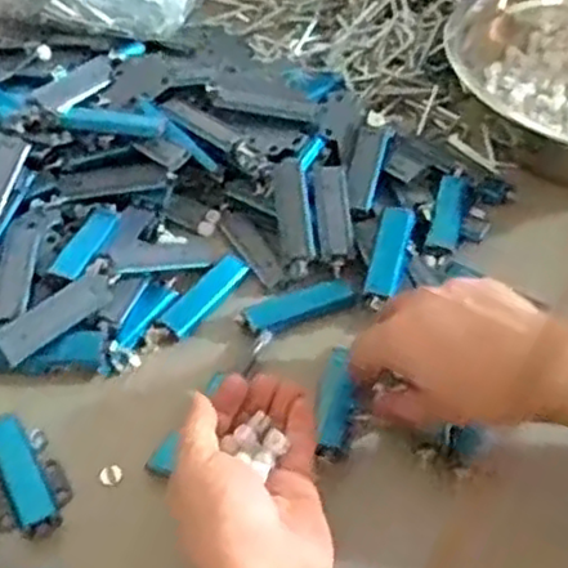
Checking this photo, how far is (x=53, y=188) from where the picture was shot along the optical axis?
59.3cm

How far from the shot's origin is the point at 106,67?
645 mm

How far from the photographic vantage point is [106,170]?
0.594 m

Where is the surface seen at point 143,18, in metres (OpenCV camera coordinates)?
(-0.120, -0.228, 0.727)

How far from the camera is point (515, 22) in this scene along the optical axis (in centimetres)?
73.6

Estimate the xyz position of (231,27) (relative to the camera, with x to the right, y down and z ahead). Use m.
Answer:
(-0.048, -0.233, 0.768)

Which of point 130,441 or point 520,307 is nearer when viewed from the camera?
point 520,307

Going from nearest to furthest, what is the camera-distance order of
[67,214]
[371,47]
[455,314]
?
1. [455,314]
2. [67,214]
3. [371,47]

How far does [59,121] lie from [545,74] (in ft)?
1.314

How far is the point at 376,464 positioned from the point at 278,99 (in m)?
0.286

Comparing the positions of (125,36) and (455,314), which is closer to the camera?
(455,314)

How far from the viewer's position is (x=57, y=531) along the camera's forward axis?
451 millimetres

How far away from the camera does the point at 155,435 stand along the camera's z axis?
49.3cm

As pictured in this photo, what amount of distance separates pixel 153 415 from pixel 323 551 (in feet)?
0.540

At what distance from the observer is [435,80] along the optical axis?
0.704 m

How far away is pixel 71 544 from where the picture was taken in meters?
0.445

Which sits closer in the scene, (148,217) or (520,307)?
(520,307)

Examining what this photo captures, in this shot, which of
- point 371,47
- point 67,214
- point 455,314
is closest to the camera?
point 455,314

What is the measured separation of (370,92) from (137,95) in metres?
0.196

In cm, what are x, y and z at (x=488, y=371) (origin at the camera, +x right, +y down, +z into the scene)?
(10.3, 4.4, 41.7)

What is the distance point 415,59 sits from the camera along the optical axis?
710 millimetres

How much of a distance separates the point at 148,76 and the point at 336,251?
206mm

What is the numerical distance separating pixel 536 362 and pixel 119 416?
0.246 m
